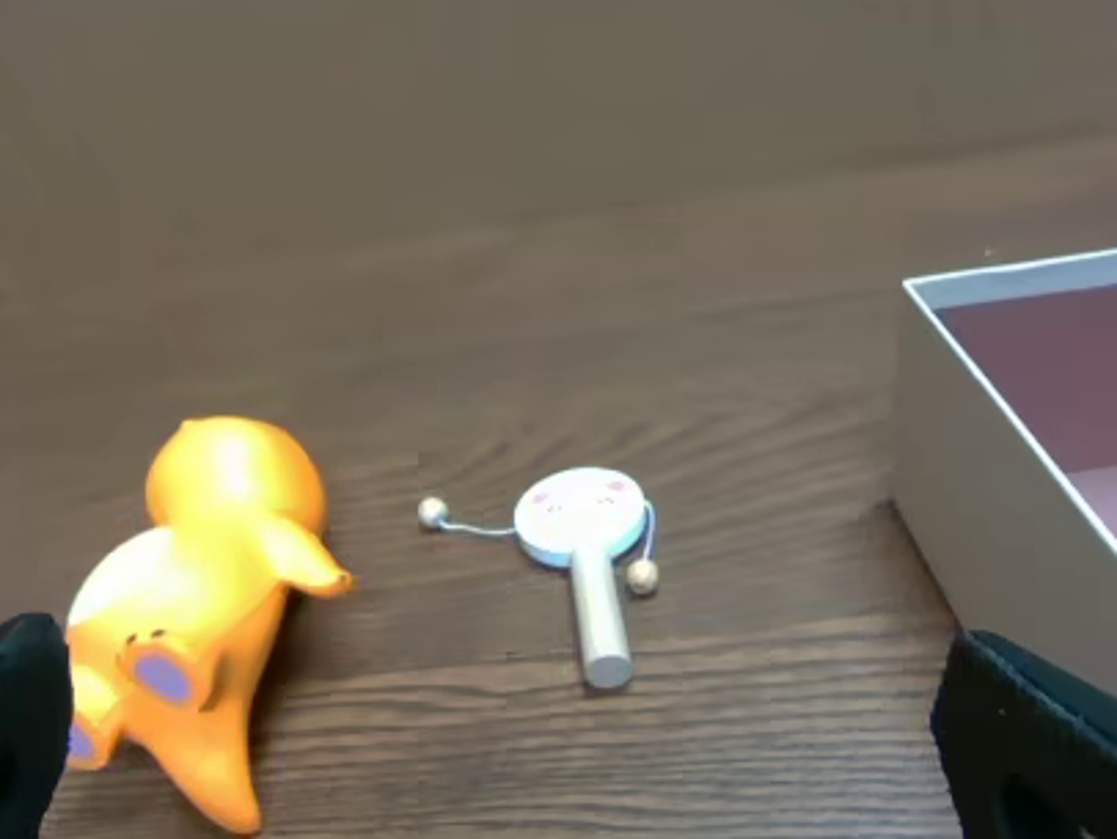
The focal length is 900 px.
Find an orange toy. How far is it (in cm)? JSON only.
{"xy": [171, 623], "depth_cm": 24.3}
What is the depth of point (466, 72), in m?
0.558
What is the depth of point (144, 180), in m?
0.598
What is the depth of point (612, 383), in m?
0.425
